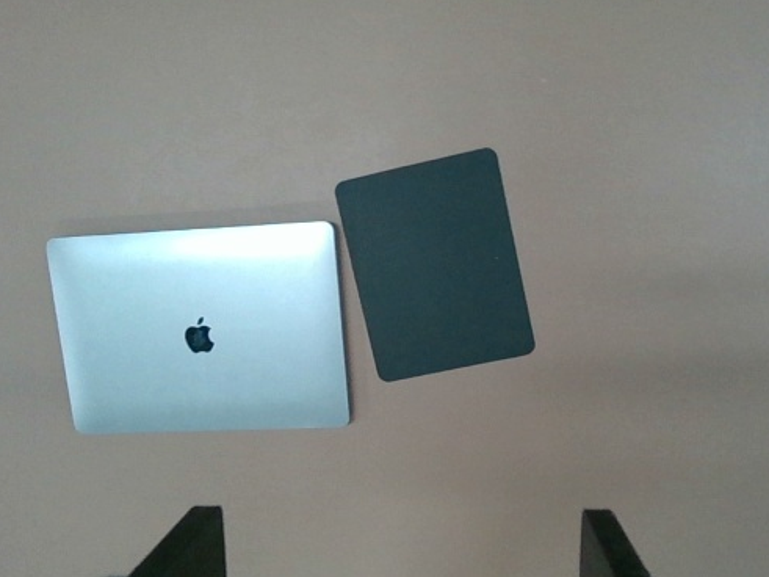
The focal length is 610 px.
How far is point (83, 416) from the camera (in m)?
0.654
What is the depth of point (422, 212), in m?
0.601
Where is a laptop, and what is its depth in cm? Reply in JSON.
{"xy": [204, 328], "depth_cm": 62.8}
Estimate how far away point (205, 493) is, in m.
0.666
